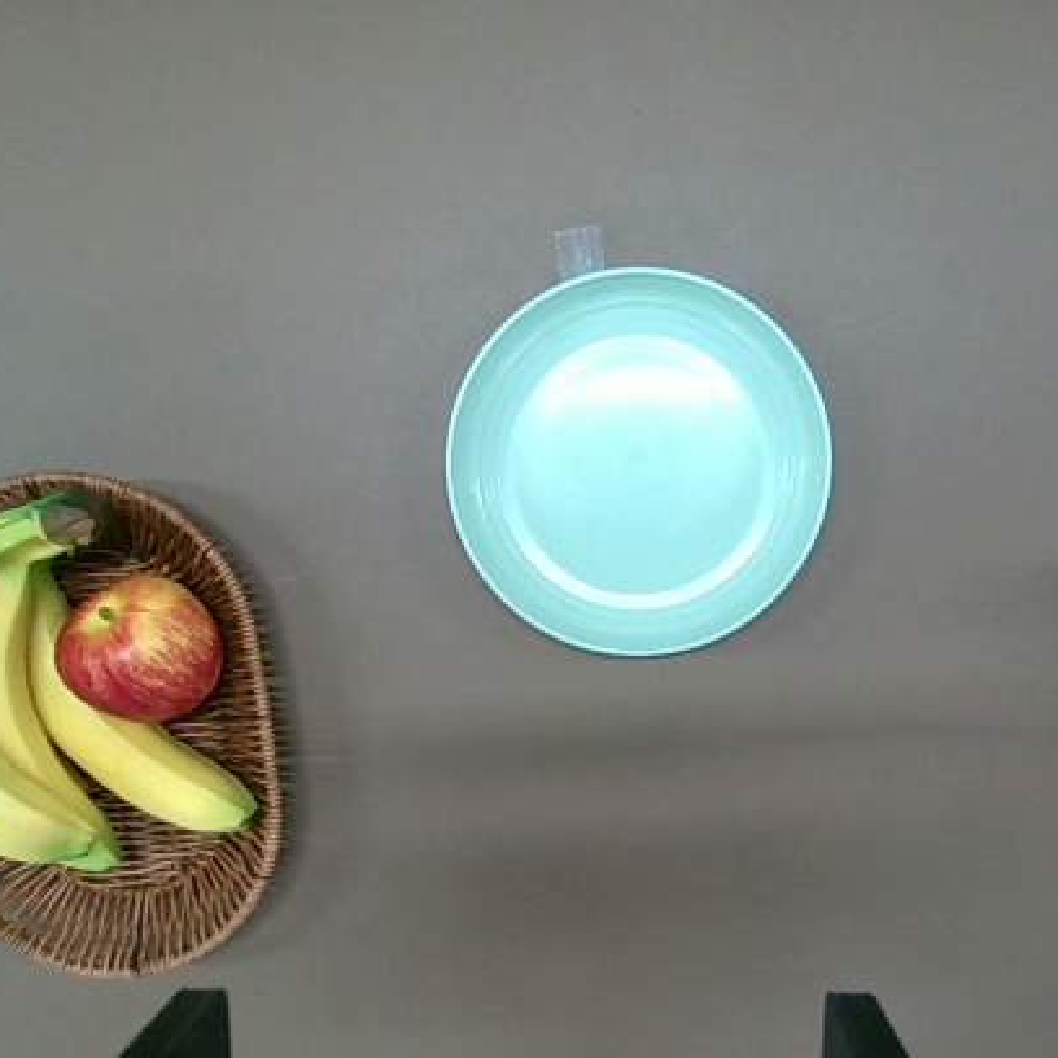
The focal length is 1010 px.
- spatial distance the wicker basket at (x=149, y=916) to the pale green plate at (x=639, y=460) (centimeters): 37.9
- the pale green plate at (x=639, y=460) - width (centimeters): 19.9
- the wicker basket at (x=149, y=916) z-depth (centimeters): 57.3
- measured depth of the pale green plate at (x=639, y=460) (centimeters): 53.5
